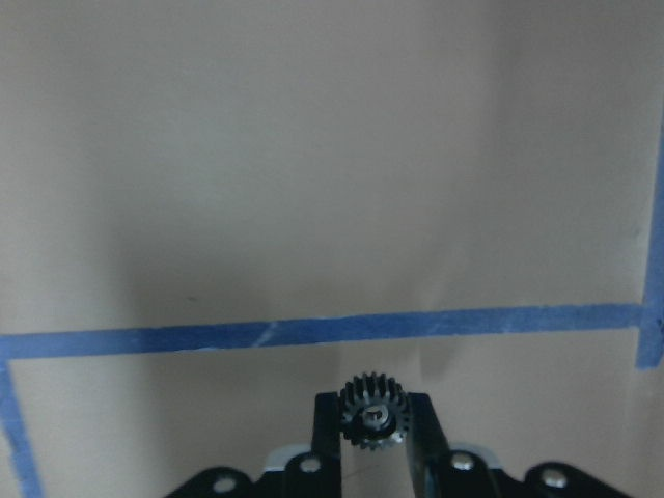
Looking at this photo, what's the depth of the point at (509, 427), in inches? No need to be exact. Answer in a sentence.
From where the picture was taken, the point at (509, 427) is about 7 in away.

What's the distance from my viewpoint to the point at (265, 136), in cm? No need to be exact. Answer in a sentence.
From the lens, the point at (265, 136) is about 16 cm away.

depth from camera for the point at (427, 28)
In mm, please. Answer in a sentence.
The z-distance from the camera to the point at (427, 28) is 146 mm.

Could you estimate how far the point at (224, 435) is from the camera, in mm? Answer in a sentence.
Seen from the camera, the point at (224, 435) lies at a depth of 186 mm.

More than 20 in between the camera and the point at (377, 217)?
Nope.

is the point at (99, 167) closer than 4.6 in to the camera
Nope.

